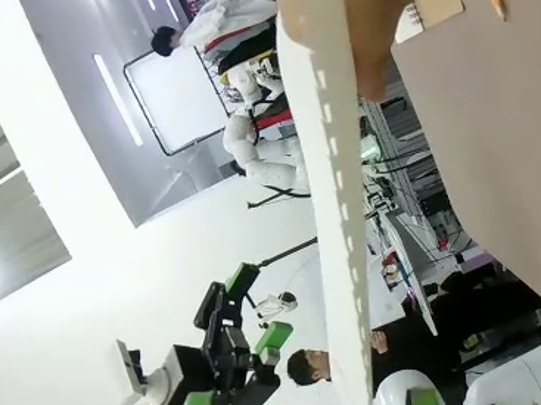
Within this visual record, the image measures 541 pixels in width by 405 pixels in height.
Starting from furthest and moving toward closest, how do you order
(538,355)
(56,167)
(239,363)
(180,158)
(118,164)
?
(180,158) → (118,164) → (56,167) → (538,355) → (239,363)

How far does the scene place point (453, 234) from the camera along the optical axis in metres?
2.81

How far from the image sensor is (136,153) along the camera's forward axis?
4568 millimetres

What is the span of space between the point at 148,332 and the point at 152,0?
3781 millimetres

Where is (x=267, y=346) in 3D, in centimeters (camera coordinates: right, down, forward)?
(-0.4, 13.2, 48.2)

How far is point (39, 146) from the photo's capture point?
12.711 feet

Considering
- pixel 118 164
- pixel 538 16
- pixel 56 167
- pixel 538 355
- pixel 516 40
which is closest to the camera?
pixel 538 16

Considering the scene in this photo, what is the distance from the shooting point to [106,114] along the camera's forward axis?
433.6 cm

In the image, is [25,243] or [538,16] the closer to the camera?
[538,16]

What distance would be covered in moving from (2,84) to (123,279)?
5.945 feet

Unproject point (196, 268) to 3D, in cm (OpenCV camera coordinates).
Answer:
(-56.3, 49.5, 402.9)

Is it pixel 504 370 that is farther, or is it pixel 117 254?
pixel 117 254

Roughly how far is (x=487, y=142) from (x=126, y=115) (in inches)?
173.23

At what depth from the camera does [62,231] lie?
4057 mm

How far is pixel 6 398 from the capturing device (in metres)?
4.18

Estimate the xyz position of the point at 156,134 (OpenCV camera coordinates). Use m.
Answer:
(-1.000, -0.607, 4.646)

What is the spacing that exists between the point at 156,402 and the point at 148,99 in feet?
13.98

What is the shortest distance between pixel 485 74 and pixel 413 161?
1955mm

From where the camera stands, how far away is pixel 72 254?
407.5cm

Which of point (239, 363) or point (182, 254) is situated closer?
point (239, 363)

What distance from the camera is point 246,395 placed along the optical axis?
1.688ft

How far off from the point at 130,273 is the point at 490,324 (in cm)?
262.5

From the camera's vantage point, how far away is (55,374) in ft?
13.61
